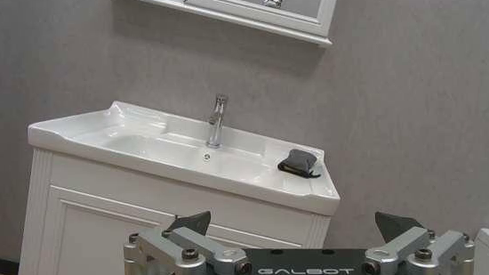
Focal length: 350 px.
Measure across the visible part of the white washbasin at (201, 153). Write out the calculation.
Actual size ≈ 79.4 cm
Edges: (56, 119), (333, 184)
Size in the image = sqrt((333 - 56)^2 + (184 - 119)^2) = 285 px
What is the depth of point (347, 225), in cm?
137.4
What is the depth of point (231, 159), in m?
1.210
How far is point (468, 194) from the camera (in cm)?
133.0
